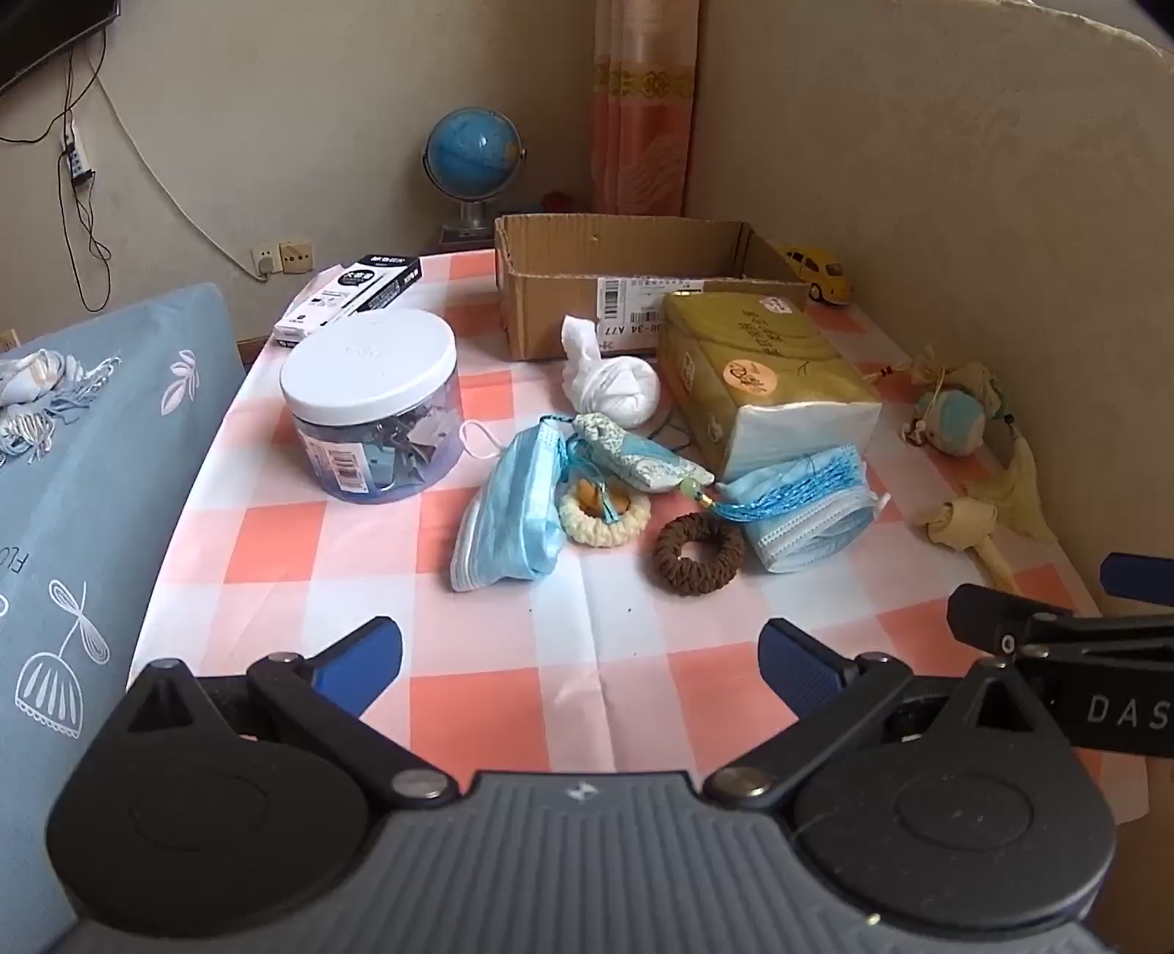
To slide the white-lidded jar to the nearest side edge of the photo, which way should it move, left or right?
left
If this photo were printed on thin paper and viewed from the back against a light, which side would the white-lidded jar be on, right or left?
right
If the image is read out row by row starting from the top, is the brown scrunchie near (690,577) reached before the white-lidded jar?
no
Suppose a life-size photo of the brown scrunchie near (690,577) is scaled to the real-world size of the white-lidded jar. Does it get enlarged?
yes
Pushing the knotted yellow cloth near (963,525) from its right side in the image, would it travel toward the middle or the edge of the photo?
the middle
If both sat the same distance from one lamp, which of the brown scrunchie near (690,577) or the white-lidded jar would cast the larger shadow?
the white-lidded jar
